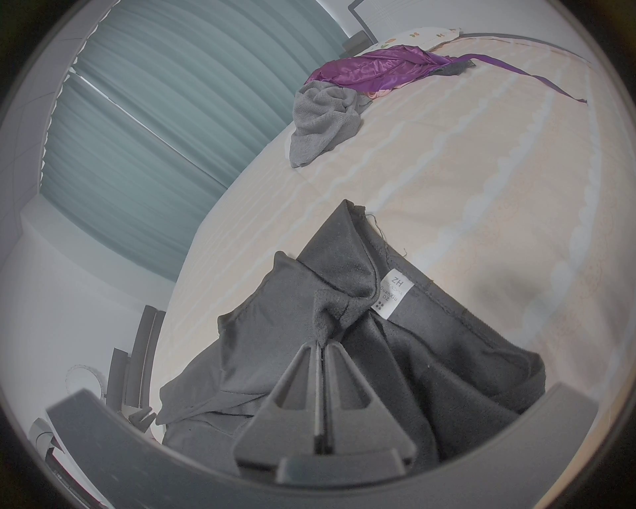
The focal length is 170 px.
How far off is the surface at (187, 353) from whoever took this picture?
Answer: 28.1 cm
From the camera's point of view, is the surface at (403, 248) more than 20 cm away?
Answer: no
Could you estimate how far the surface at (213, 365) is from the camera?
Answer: 18.4 cm
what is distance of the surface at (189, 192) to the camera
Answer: 126.8 cm
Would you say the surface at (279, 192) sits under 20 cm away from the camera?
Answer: no
